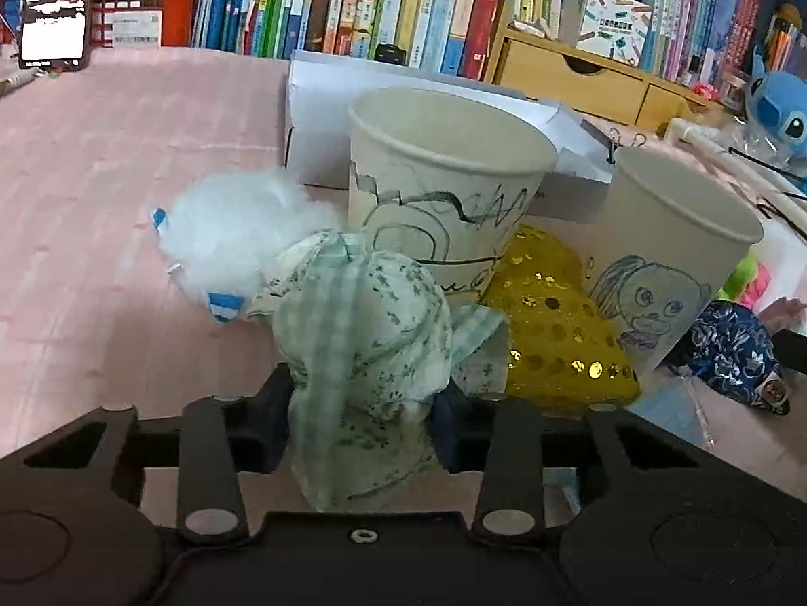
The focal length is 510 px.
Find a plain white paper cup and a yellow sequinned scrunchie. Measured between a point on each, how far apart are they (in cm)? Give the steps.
Plain white paper cup: pixel (447, 172), depth ≈ 14.8 cm
Yellow sequinned scrunchie: pixel (568, 359), depth ≈ 17.1 cm
Offset in the image plane ≈ 8.0 cm
Depth offset = 17.1 - 14.8 = 2.3 cm
Straight-line distance = √(offset in the image plane² + depth offset²) = √(8.0² + 2.3²) = 8.3 cm
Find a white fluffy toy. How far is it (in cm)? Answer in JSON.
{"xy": [229, 224], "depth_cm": 18.3}
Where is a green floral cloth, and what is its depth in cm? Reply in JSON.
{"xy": [368, 334], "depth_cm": 12.1}
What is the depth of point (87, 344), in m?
0.17
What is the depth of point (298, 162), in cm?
28.9
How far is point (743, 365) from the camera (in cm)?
20.0
